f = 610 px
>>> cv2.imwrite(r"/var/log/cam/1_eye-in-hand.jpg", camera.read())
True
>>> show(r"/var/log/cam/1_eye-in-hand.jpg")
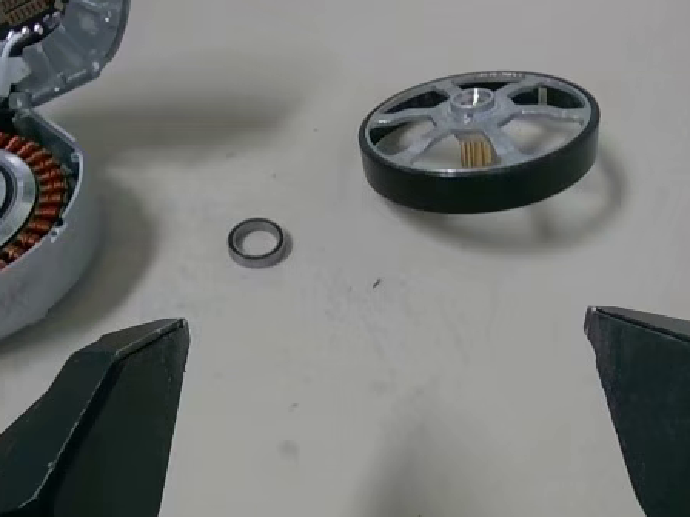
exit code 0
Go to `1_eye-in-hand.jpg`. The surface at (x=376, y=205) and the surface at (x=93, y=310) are 10.7 cm apart.
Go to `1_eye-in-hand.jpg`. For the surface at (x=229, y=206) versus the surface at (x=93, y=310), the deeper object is the surface at (x=229, y=206).
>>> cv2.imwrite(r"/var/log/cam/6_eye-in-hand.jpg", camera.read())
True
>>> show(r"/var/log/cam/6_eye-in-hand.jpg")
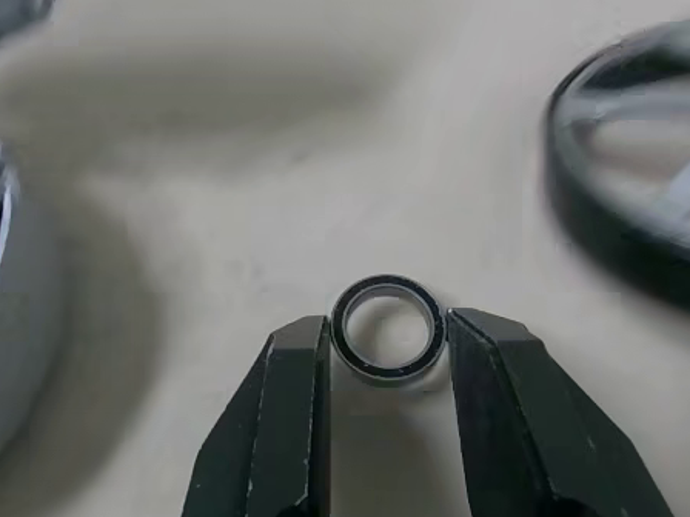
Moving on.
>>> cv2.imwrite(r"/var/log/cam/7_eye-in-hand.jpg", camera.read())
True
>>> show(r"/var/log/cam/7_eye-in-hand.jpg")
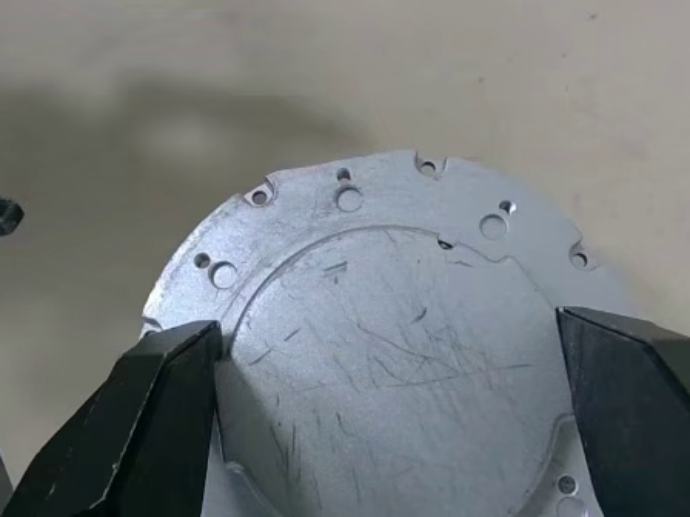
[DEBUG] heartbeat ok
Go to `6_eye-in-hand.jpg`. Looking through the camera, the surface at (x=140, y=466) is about 10.2 cm away.
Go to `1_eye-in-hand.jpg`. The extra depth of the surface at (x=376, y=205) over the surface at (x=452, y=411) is 5.6 cm.
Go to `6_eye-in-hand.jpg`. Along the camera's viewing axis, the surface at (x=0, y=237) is 9.3 cm out.
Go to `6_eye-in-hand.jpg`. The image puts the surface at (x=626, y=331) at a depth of 11.4 cm.
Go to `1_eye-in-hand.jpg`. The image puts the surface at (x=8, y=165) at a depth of 19.6 cm.
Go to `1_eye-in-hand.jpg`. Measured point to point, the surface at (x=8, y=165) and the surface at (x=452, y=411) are 16.4 cm apart.
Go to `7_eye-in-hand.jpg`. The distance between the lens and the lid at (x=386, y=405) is 9.5 cm.
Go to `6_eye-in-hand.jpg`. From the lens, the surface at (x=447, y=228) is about 13.0 cm away.
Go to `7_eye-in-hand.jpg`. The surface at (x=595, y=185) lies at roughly 15.3 cm from the camera.
